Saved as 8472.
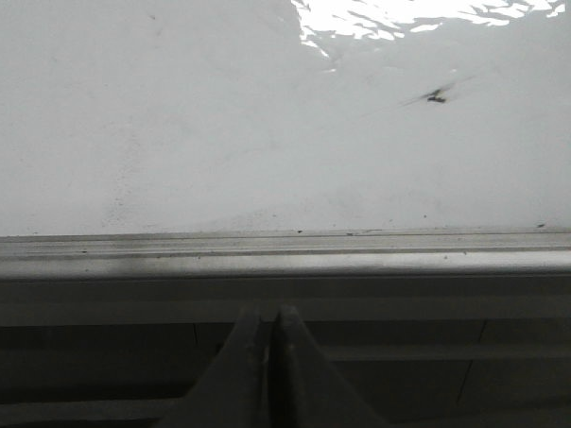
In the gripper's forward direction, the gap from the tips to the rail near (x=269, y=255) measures 9 cm.
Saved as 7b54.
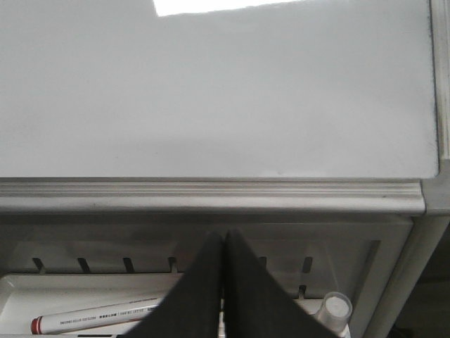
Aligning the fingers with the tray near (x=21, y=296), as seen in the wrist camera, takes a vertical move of 15 cm down.
